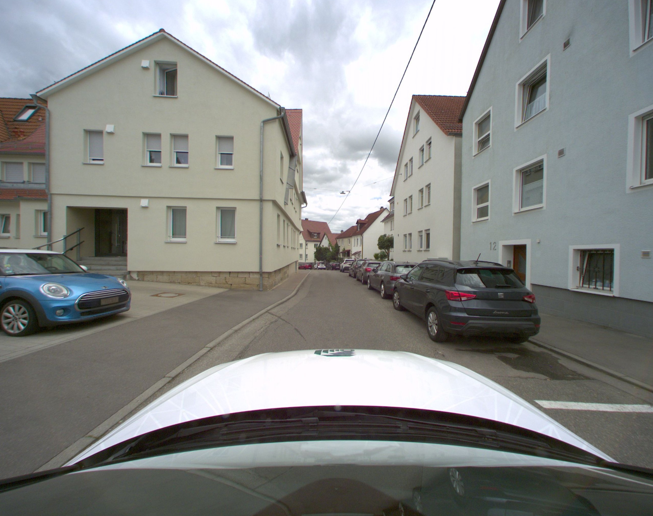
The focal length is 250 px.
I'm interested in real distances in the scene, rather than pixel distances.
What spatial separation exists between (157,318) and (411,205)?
680 inches

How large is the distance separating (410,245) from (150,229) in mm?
15956

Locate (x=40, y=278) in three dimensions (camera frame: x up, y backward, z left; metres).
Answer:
(-0.36, -4.53, 5.12)

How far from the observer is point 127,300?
538cm

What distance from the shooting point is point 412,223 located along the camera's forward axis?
17706mm

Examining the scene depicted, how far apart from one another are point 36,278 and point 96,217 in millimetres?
8891

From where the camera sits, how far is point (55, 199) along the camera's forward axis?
10.0 meters

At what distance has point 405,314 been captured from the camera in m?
6.63

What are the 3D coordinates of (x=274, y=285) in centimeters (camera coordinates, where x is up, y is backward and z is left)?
(-128, -1193, 249)

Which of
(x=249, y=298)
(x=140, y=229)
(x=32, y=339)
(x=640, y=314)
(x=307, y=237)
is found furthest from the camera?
(x=307, y=237)

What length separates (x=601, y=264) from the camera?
5.56 m

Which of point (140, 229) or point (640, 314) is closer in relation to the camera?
point (640, 314)

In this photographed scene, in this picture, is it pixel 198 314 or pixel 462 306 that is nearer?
pixel 462 306

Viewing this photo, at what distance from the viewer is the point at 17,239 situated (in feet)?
40.5

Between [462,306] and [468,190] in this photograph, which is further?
[468,190]

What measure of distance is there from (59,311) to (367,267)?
12066 mm

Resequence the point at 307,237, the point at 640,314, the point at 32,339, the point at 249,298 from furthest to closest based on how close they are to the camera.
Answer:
the point at 307,237 > the point at 249,298 > the point at 640,314 > the point at 32,339

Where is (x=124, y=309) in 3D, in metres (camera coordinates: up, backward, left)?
(-1.08, -5.32, 4.26)

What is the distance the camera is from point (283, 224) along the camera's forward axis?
13.5 m

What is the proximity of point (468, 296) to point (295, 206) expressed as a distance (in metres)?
16.8

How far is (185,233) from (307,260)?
5424 cm

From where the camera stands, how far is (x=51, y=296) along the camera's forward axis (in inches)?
169

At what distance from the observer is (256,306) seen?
24.2 feet
